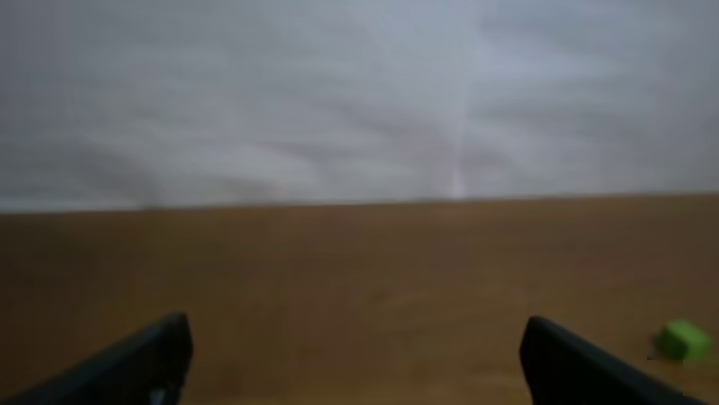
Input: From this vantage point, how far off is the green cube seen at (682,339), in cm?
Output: 35.1 cm.
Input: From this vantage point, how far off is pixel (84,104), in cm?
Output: 57.3 cm.
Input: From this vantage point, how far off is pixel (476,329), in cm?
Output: 39.4 cm.
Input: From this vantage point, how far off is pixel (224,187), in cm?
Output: 64.3 cm.
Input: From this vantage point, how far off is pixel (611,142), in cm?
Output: 68.0 cm.
